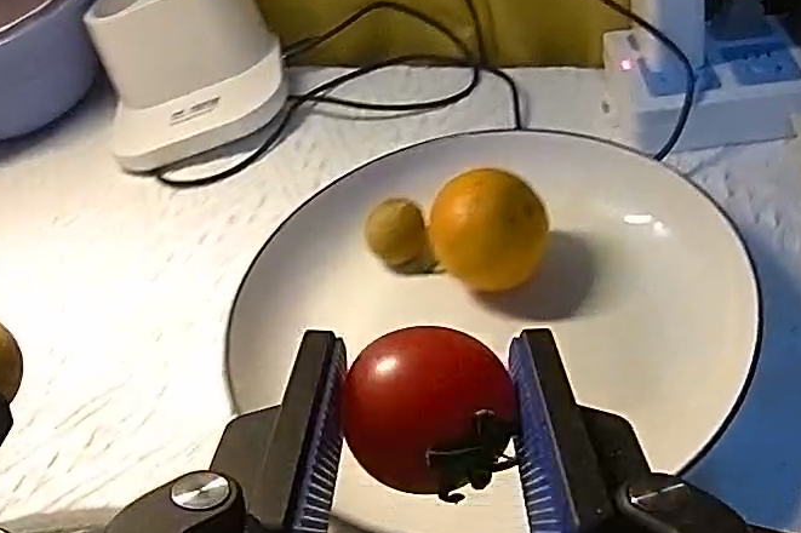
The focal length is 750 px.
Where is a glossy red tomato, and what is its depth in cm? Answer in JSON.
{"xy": [423, 406], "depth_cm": 10.5}
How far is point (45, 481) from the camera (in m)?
0.231
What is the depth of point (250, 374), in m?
0.234
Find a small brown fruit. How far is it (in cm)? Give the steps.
Pixel: (395, 233)
Edges: (387, 197), (403, 273)
Apparent size = sqrt((403 - 387)^2 + (273 - 197)^2) = 78 px
Real size ≈ 3.0 cm
Distance = focal length * real size / apparent size = 750 * 3.0 / 78 = 28.8 cm
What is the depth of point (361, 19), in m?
0.423
